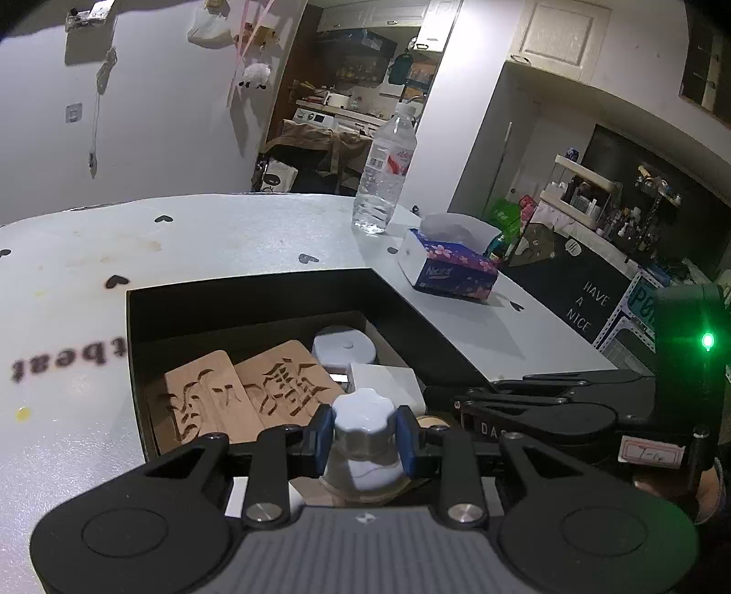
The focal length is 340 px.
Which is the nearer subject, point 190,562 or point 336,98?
point 190,562

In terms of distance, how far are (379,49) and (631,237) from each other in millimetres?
2421

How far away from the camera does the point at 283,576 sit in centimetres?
4.3

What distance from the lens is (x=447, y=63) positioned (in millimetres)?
1442

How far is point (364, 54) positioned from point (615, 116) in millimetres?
2268

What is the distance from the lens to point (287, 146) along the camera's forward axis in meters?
1.00

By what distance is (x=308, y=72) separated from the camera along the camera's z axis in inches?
99.18

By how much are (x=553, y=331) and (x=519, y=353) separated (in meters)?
0.14

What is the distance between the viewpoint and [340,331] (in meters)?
0.29

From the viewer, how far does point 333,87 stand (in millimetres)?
2727

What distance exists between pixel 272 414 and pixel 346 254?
305 millimetres

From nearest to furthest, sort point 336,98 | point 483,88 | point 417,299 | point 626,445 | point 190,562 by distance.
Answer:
point 190,562 < point 626,445 < point 417,299 < point 483,88 < point 336,98

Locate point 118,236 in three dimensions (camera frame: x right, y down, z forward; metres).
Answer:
(-0.313, -0.123, 0.337)

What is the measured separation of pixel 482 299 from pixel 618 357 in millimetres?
1137

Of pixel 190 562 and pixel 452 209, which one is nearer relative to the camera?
pixel 190 562

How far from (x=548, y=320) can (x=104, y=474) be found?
0.58m

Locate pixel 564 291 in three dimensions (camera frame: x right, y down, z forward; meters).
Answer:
(0.927, -0.196, 1.384)

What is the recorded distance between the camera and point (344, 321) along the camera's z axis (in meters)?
0.30

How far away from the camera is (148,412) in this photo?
0.17m

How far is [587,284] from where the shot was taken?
50.39 inches

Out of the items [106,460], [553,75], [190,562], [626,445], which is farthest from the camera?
[553,75]

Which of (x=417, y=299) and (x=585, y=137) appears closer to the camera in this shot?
(x=417, y=299)

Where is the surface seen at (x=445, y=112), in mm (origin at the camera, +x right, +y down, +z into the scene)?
(443, -1220, 1557)
